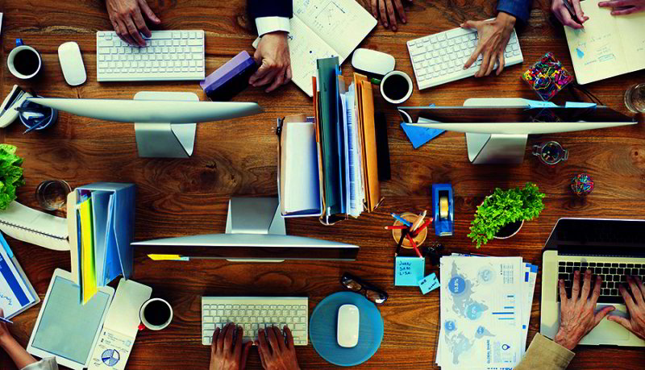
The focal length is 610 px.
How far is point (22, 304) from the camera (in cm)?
163.7
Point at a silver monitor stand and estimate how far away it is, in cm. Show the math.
Location: (165, 131)
Opposite edges: (164, 157), (166, 92)
Size in pixels = √((166 − 164)² + (157 − 92)²) = 65 px
Real size ≈ 16.9 cm
Distance from the camera = focal length × real size / size in pixels = 610 × 16.9 / 65 = 158.6 cm
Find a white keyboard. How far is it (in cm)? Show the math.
Location: (452, 56)
Opposite edges: (412, 62), (518, 47)
Size in pixels = √((518 − 412)² + (62 − 47)²) = 107 px
Real size ≈ 28.6 cm
Distance from the camera = focal length × real size / size in pixels = 610 × 28.6 / 107 = 163.0 cm
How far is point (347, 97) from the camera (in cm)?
138.2
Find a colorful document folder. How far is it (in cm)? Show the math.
Location: (332, 149)
Opposite edges: (321, 220), (337, 59)
Size in pixels = √((337 − 321)² + (220 − 59)²) = 162 px
Real size ≈ 36.1 cm
Distance from the camera = focal length × real size / size in pixels = 610 × 36.1 / 162 = 135.9 cm
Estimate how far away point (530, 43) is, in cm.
164.7
